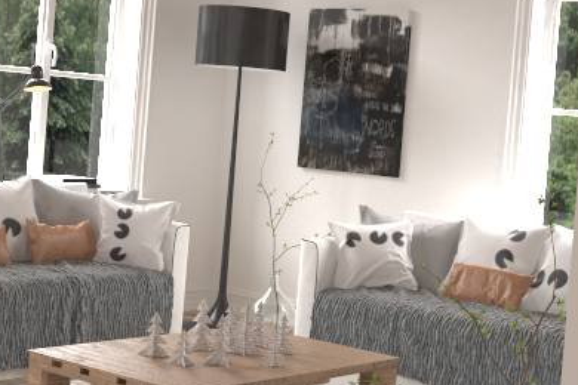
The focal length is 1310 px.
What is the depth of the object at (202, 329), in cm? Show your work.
Opposite edges: (200, 301), (207, 351)
Actual span ≈ 19.2 cm
Apparent span = √((207 - 200)² + (351 - 301)²) = 50 px
Distance = focal length · actual span / apparent span = 1310 · 19.2 / 50 = 503.0 cm
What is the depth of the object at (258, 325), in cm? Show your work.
Opposite edges: (259, 301), (259, 350)
Actual span ≈ 19.0 cm
Apparent span = 350 - 301 = 49 px
Distance = focal length · actual span / apparent span = 1310 · 19.0 / 49 = 508.0 cm
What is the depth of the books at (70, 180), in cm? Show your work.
Opposite edges: (33, 178), (97, 182)
Actual span ≈ 34.8 cm
Apparent span = √((97 - 33)² + (182 - 178)²) = 64 px
Distance = focal length · actual span / apparent span = 1310 · 34.8 / 64 = 712.3 cm
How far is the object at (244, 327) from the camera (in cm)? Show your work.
Opposite edges: (247, 305), (244, 355)
Actual span ≈ 18.7 cm
Apparent span = √((247 - 244)² + (355 - 305)²) = 50 px
Distance = focal length · actual span / apparent span = 1310 · 18.7 / 50 = 489.9 cm
